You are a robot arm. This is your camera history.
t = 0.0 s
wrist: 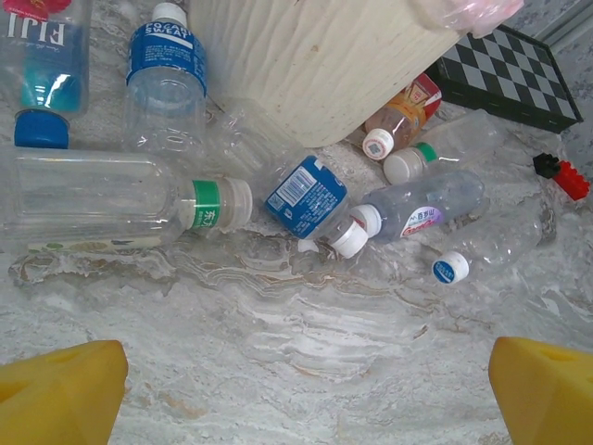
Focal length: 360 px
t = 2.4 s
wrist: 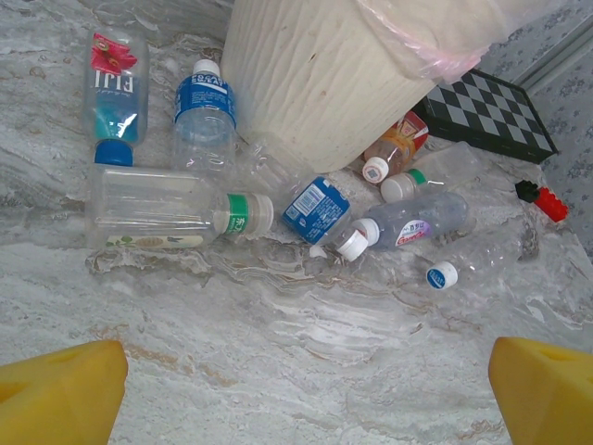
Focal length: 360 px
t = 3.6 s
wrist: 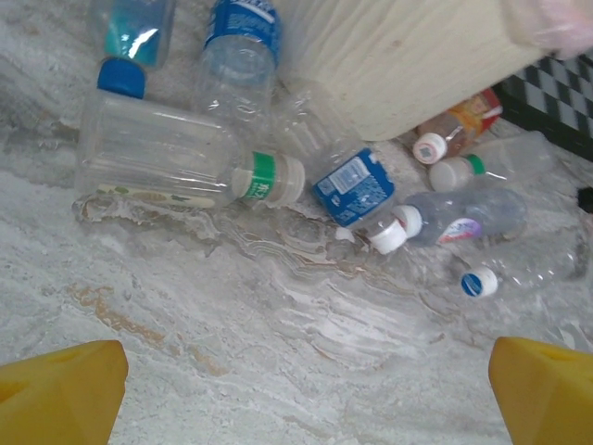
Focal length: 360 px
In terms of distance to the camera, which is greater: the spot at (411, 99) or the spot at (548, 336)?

The spot at (548, 336).

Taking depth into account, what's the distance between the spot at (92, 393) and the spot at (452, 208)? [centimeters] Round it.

34 cm.

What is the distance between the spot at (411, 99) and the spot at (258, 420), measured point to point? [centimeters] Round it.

29 cm.

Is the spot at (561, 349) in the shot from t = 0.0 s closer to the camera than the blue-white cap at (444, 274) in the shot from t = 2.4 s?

Yes.

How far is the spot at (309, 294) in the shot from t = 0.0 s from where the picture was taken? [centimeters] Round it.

33 cm.

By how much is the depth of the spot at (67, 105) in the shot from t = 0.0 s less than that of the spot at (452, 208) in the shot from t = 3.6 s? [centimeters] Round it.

9 cm.

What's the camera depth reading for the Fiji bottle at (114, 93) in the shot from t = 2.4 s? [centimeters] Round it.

32 cm.

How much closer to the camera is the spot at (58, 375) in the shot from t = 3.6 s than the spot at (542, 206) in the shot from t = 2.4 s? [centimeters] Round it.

60 cm.

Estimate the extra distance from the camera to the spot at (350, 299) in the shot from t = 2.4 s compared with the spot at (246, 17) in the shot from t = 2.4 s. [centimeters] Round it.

6 cm.

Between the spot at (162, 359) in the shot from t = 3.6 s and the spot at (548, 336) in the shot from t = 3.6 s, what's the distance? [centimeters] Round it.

46 cm.

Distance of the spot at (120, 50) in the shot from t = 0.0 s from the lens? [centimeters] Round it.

33 cm.

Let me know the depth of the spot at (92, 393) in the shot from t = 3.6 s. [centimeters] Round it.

8 cm.

